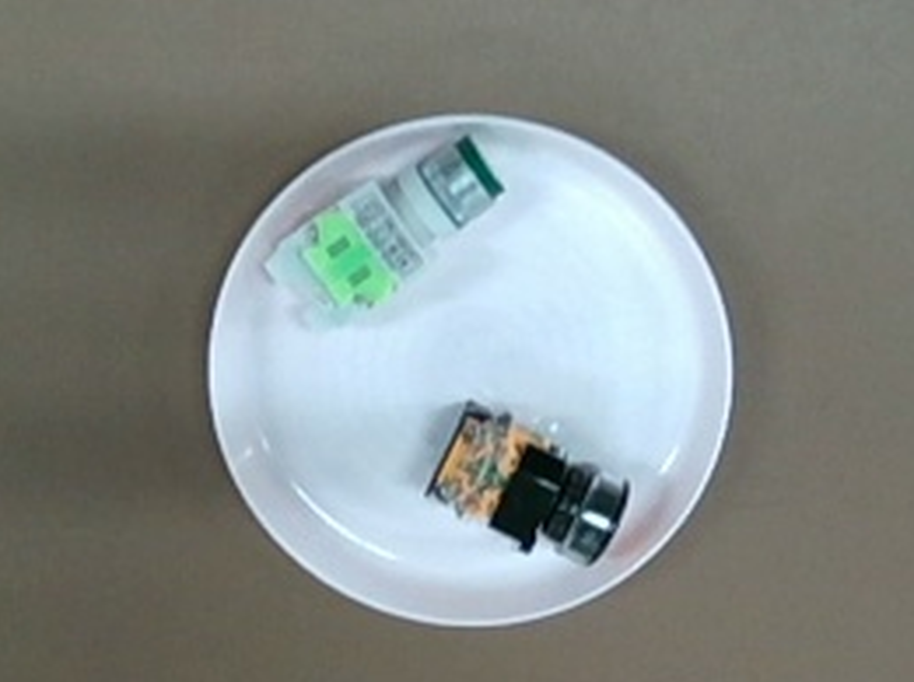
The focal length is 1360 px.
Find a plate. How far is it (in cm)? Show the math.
Location: (572, 313)
Edge pixels: (211, 370), (730, 370)
Span in the image = 730 − 211 = 519 px
Actual span ≈ 18.4 cm
Distance = focal length × actual span / span in the image = 1360 × 18.4 / 519 = 48.2 cm
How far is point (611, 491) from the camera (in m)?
0.48
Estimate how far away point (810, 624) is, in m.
0.52
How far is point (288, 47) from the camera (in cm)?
46.4
